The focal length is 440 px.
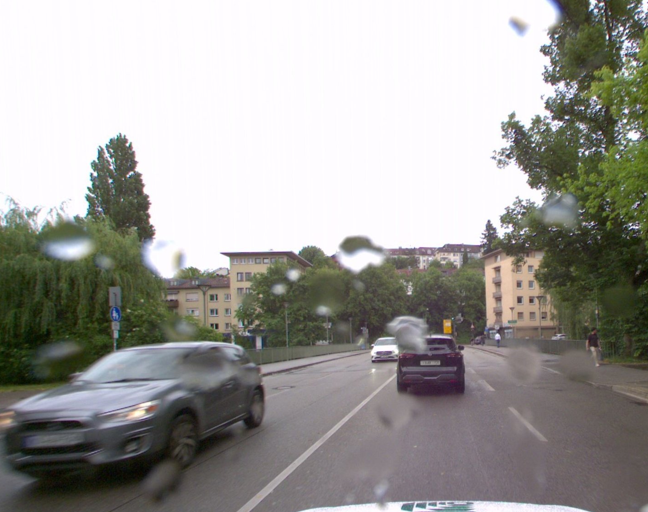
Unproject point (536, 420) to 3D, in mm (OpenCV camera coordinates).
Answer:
(3710, 2812, 6888)

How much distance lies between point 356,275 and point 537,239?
5995 centimetres

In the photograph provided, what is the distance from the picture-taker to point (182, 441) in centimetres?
584

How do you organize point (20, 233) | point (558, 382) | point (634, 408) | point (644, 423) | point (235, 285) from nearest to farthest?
1. point (644, 423)
2. point (634, 408)
3. point (558, 382)
4. point (20, 233)
5. point (235, 285)

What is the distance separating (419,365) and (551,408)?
3.48m

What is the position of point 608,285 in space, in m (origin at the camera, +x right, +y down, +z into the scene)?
(13.64, 1.19, 19.00)

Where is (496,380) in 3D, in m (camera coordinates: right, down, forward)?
(5.80, 4.06, 13.73)

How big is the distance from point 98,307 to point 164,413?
59.8ft

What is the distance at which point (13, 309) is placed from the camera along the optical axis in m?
22.5

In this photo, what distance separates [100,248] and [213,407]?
2014cm

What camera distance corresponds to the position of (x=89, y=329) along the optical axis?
22219mm

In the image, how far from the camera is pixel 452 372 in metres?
10.3

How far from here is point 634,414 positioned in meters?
6.82

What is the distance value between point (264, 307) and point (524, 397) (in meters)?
69.3

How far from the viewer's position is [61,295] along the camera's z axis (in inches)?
847

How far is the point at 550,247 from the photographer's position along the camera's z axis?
20922 mm

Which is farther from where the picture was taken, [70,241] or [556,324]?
[556,324]

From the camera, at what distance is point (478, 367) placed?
1946cm

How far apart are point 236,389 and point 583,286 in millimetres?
23937

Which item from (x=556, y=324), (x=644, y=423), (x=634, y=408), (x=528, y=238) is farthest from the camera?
(x=556, y=324)

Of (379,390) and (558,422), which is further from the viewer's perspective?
(379,390)

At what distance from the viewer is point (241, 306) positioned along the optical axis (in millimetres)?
73453
